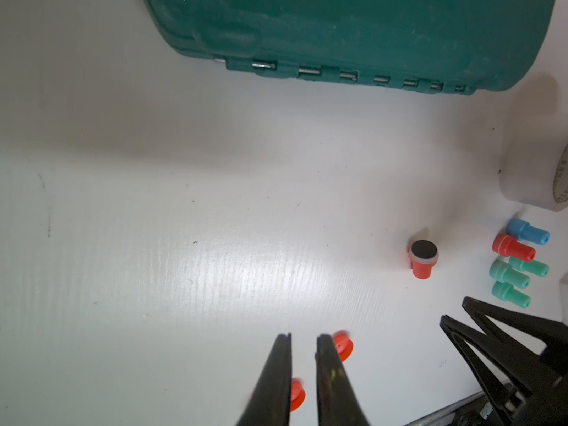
[INFO] measured depth of the capped stamps at pixel column 510, row 272: 29.1 cm
[INFO] the spot at pixel column 510, row 54 → the capped stamps at pixel column 510, row 272 length: 27.7 cm
[INFO] 3D distance between the spot at pixel column 360, row 136 and the spot at pixel column 29, row 250: 20.7 cm
